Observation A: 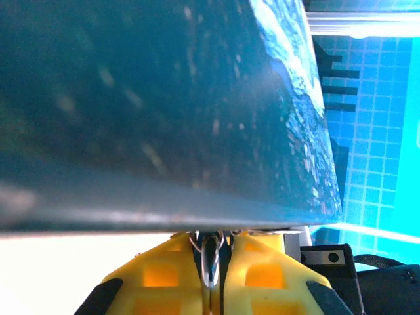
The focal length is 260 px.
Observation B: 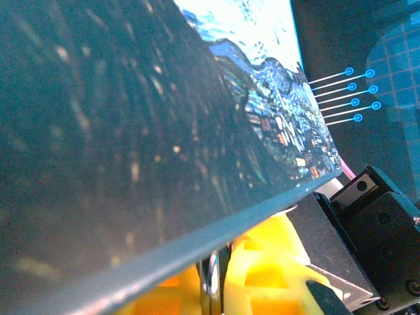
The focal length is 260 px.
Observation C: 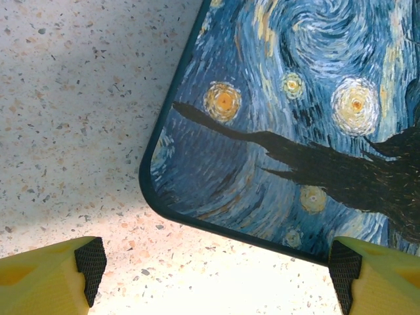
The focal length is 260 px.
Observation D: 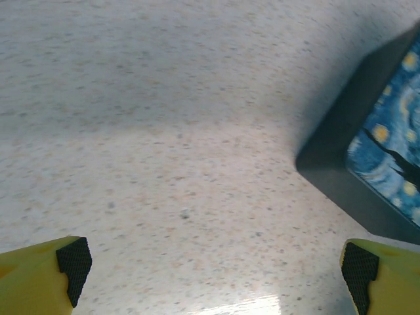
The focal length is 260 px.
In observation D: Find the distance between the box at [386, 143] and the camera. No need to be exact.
Roughly 190mm.

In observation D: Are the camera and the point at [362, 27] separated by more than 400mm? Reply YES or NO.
NO

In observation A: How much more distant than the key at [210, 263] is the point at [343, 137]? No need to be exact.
Just about 565mm.

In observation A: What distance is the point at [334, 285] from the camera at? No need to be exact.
That's 148mm.

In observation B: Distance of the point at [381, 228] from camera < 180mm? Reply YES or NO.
YES

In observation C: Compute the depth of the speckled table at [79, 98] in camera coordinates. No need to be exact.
Roughly 139mm.

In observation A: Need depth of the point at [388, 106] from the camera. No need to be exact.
It's 617mm away.

